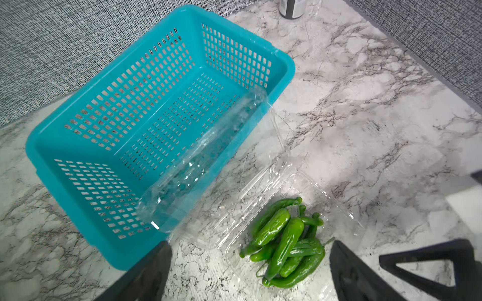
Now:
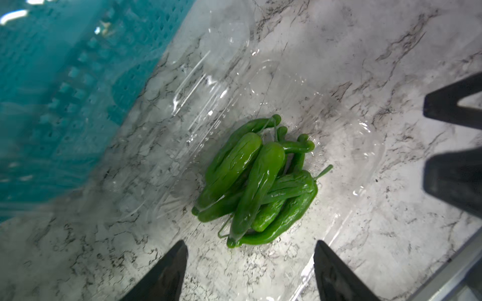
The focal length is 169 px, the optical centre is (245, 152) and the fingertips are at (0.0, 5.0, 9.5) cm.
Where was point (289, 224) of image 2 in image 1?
[304, 275]
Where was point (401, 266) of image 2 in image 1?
out of view
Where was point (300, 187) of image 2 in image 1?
[312, 249]
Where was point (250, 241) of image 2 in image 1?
[276, 284]
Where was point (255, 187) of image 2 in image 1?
[284, 245]
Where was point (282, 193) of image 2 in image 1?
[301, 251]
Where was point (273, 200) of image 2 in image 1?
[294, 255]
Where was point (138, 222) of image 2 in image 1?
[203, 256]
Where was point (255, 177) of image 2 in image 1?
[285, 238]
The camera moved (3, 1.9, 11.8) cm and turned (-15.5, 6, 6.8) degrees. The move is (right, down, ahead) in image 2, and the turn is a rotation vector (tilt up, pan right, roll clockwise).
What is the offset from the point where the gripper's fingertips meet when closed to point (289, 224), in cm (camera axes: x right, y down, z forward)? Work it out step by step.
Same point in image 1: (304, 275)
Lens distortion: small, but non-square pixels can throw off triangulation
Estimated depth ~ 15.9 cm
Right of the camera ~ 4.2 cm
Down from the camera ~ 6.4 cm
From the fingertips = (right, down, depth) - fingertips = (4.2, 6.4, 15.9) - (0.0, 5.0, 9.5) = (4.2, 1.4, 6.4) cm
Between the fingers? no
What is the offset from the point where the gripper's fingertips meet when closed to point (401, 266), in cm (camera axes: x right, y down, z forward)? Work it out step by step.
Same point in image 1: out of view, so can't triangulate
Estimated depth ~ 18.1 cm
Right of the camera ~ 16.8 cm
Down from the camera ~ 11.5 cm
From the fingertips = (right, down, depth) - fingertips = (16.8, 11.5, 18.1) - (0.0, 5.0, 9.5) = (16.8, 6.5, 8.6) cm
Between the fingers? no
